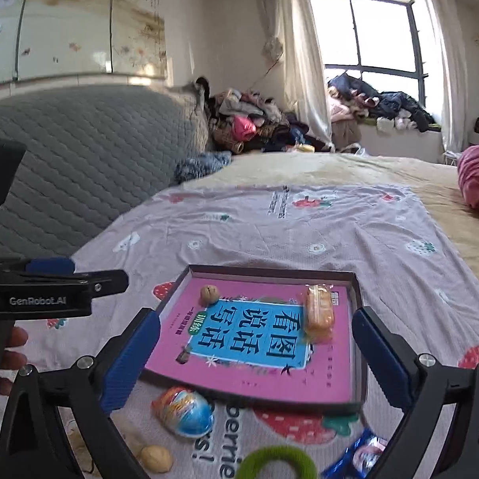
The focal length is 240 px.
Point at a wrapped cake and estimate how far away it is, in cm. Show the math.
Pixel: (320, 310)
Edges: (303, 314), (334, 313)
Size in pixels = sqrt((334 - 303)**2 + (314 - 313)**2) = 31 px
True size ~ 4.2 cm
Distance = focal length * true size / size in pixels = 240 * 4.2 / 31 = 32.5 cm
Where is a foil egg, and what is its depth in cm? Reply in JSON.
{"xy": [185, 412], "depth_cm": 19.4}
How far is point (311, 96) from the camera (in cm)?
204.7
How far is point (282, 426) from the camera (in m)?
0.21
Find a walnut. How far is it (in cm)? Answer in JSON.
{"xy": [209, 294], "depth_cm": 38.0}
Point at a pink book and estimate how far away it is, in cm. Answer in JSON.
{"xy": [260, 372], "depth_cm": 27.4}
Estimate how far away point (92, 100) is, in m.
0.69
